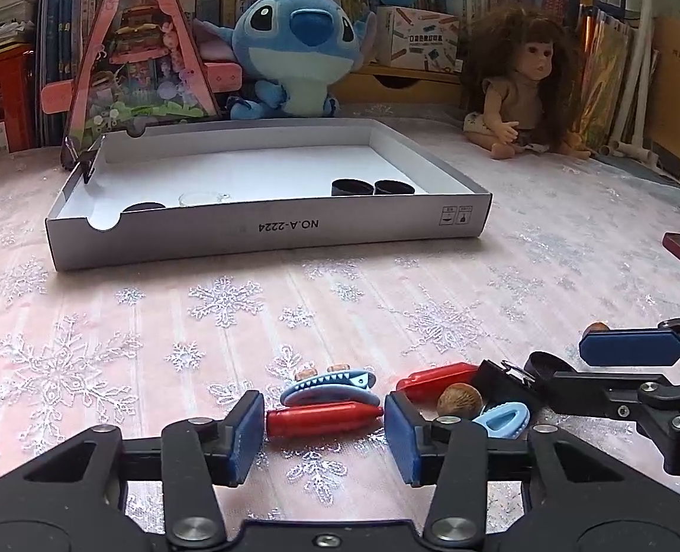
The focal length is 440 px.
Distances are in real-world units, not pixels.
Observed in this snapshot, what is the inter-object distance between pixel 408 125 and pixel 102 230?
1.534 ft

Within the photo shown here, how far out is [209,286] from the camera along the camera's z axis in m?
0.24

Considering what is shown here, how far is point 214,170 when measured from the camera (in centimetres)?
39.0

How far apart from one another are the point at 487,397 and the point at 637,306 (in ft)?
0.60

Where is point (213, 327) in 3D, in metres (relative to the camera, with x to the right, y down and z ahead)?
(-0.062, 0.025, 0.209)

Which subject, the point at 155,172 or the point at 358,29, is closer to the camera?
the point at 155,172

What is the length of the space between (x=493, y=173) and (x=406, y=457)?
1.416ft

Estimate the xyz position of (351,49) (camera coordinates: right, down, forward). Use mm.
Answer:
(14, -261, 462)

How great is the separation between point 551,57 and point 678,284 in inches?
15.74

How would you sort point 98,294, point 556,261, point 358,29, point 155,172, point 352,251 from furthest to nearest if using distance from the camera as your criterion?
point 358,29 → point 155,172 → point 556,261 → point 352,251 → point 98,294

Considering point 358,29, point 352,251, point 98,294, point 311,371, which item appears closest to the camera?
point 311,371

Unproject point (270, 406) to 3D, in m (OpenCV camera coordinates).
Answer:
(-0.028, 0.053, 0.173)

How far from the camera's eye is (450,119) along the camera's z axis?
25.16 inches

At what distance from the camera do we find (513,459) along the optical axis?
9.0cm

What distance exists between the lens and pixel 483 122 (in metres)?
0.57

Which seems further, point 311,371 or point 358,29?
point 358,29

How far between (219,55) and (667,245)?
1.781 feet

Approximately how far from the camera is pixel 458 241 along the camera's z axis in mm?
317

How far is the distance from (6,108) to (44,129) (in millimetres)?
61

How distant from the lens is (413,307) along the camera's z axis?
240mm

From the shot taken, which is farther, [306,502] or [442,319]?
[442,319]

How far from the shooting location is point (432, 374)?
0.587ft

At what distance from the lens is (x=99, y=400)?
161 mm
